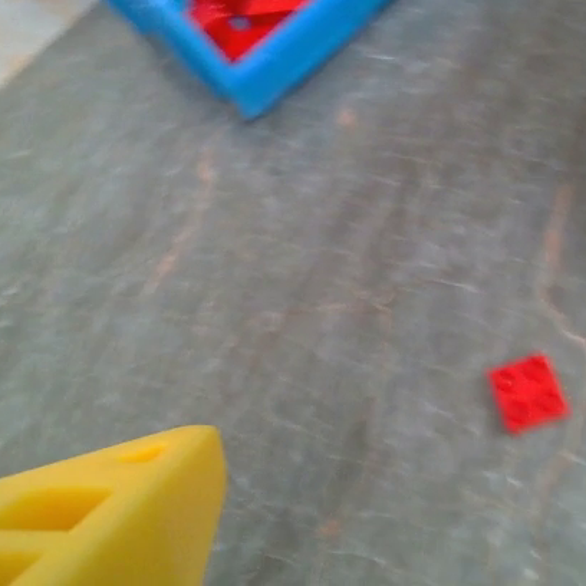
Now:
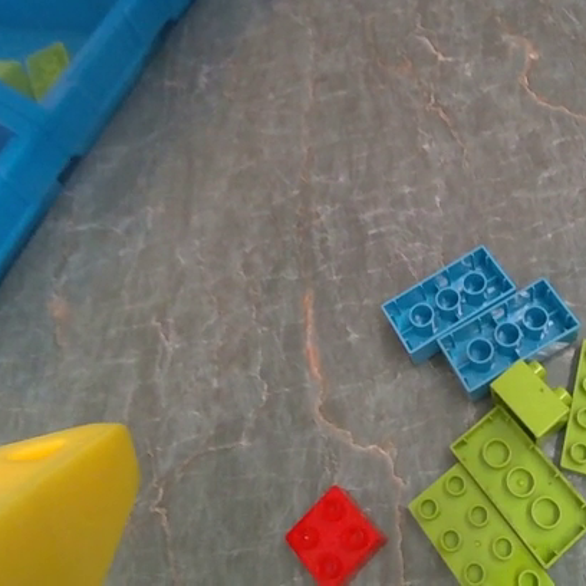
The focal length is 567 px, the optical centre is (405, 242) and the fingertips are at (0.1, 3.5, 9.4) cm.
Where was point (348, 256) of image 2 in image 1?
out of view
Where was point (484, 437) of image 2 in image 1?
out of view
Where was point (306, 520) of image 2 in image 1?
[511, 369]
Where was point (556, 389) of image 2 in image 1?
out of view
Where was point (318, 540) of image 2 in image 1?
[515, 388]
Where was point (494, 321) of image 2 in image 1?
out of view
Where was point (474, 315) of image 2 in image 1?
out of view
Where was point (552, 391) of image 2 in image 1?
out of view
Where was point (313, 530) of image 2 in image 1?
[514, 379]
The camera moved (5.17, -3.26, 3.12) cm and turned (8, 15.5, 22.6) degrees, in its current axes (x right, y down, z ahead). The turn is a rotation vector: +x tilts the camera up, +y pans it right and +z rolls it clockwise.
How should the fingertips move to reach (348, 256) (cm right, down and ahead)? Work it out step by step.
Same point in image 1: out of view, so can't triangulate
Estimated depth ≈ 34.2 cm
Right of the camera = (x − centre x) × depth ÷ focal length = (348 − 405) × 34.2 ÷ 567 = -3.4 cm
Down from the camera = (y − centre y) × depth ÷ focal length = (256 − 242) × 34.2 ÷ 567 = 0.8 cm
Offset = (right, down, depth) − fingertips = (-3.4, 0.8, 34.2) − (0.1, 3.5, 9.4) = (-3.5, -2.7, 24.8) cm
Would the fingertips close on that exact spot? no
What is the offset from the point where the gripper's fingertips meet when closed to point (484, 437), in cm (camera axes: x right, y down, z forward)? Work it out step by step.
Same point in image 1: out of view, so can't triangulate
Estimated depth ≈ 26.6 cm
Right of the camera = (x − centre x) × depth ÷ focal length = (484 − 405) × 26.6 ÷ 567 = 3.7 cm
Down from the camera = (y − centre y) × depth ÷ focal length = (437 − 242) × 26.6 ÷ 567 = 9.1 cm
Offset = (right, down, depth) − fingertips = (3.7, 9.1, 26.6) − (0.1, 3.5, 9.4) = (3.6, 5.6, 17.2) cm
Would the fingertips close on that exact spot? no
